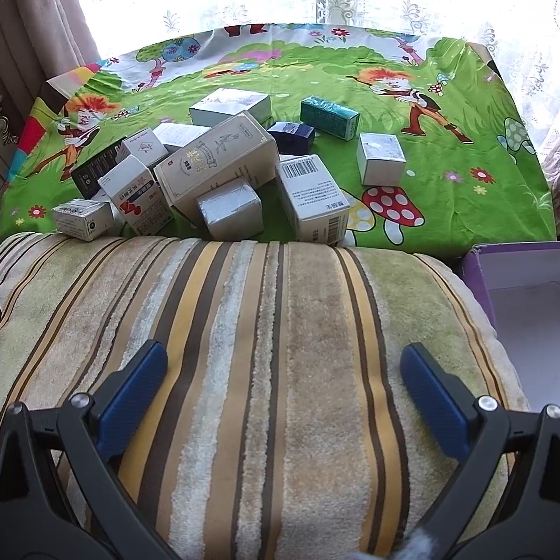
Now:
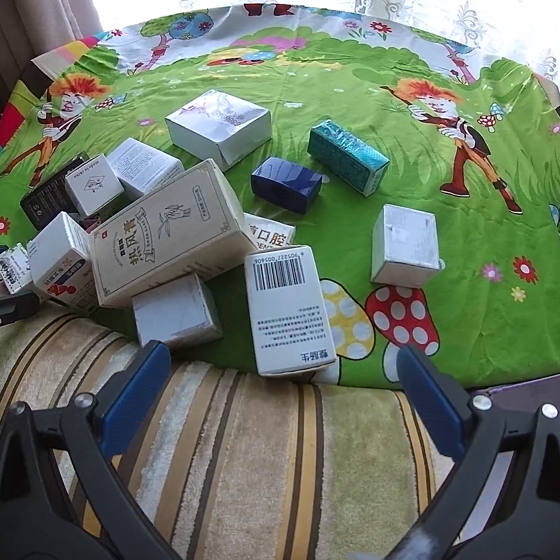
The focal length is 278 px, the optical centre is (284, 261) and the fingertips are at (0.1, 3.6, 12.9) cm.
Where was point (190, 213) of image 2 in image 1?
[238, 136]
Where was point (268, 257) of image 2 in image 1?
[291, 162]
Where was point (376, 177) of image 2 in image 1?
[352, 124]
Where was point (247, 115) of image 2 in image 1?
[253, 99]
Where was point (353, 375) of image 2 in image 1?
[366, 241]
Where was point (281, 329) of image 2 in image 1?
[309, 195]
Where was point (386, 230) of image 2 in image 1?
[364, 145]
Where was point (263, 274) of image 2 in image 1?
[290, 170]
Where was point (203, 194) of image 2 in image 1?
[245, 126]
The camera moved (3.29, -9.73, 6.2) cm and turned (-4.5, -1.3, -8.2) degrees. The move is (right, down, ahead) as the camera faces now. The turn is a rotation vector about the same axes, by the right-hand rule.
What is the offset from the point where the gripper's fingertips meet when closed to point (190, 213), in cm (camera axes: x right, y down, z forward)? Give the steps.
Same point in image 1: (238, 136)
Lens distortion: too large to triangulate
Depth ~ 14.0 cm
Right of the camera ~ -5.0 cm
Down from the camera ~ -2.5 cm
From the fingertips = (right, down, depth) - fingertips = (-5.0, -2.5, 14.0) - (0.1, 3.6, 12.9) = (-5.1, -6.1, 1.1) cm
Between the fingers? no
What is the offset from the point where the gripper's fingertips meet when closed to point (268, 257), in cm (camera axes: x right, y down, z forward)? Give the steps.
Same point in image 1: (291, 162)
Lens distortion: small
Without the rotation = (291, 162) rotated by (4.5, 1.3, 8.2) degrees = (314, 139)
Parallax in y = 139 - 257 = -118 px
Pixels from centre = 139 - 261 = -122 px
Depth = (focal length * move down - pixels from centre * move ahead) / parallax = (278 * (-9.73) - (-122) * 6.2) / (-118) = (-2704.94 - (-756.4)) / (-118) = -1948.54 / (-118) = 16.5 cm
Right of the camera = (x - centre x) * depth / focal length = (268 - 284) * 16.5 / 278 = -0.9 cm
Down from the camera = (y - centre y) * depth / focal length = (257 - 261) * 16.5 / 278 = -0.2 cm
From the fingertips = (right, down, depth) - fingertips = (-0.9, -0.2, 16.5) - (0.1, 3.6, 12.9) = (-1.0, -3.8, 3.6) cm
Between the fingers? no
